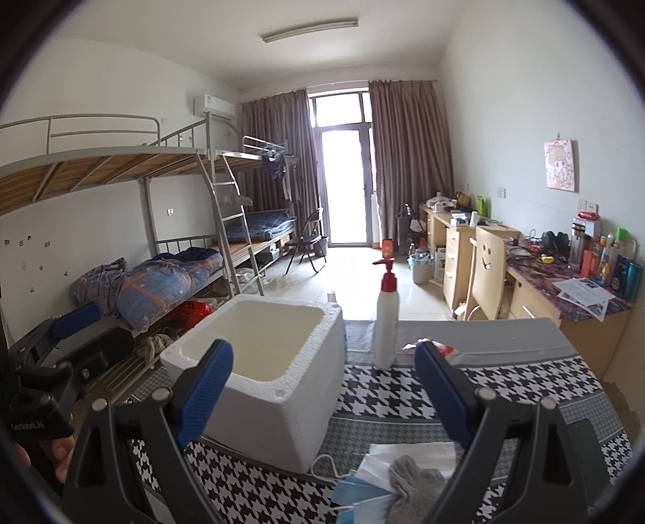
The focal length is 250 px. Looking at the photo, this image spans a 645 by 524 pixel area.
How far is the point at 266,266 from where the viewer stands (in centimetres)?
318.6

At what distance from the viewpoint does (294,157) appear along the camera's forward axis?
3472 millimetres

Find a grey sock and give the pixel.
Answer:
(415,484)

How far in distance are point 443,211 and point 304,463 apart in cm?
282.2

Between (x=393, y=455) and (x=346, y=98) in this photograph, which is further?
(x=346, y=98)

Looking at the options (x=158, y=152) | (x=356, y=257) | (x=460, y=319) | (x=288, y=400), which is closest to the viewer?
(x=288, y=400)

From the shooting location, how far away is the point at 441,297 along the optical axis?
7.289 ft

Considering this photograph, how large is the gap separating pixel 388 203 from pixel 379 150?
84.7cm

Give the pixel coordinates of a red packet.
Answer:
[440, 349]

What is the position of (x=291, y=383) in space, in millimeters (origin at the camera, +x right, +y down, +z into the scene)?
(-27, 94, 200)

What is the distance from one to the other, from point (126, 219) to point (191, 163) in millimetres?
893

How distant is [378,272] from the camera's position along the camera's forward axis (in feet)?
9.72

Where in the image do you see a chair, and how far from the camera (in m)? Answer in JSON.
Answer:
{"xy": [488, 274], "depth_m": 1.035}

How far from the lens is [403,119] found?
3.06 metres

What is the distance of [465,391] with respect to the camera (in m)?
0.07

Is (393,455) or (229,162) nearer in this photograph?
(393,455)

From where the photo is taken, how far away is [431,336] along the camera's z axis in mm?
491

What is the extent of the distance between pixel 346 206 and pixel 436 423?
385.7cm

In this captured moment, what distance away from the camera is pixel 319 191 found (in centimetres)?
381.6

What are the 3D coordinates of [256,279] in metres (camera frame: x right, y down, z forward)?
(-0.637, 0.042, 2.314)
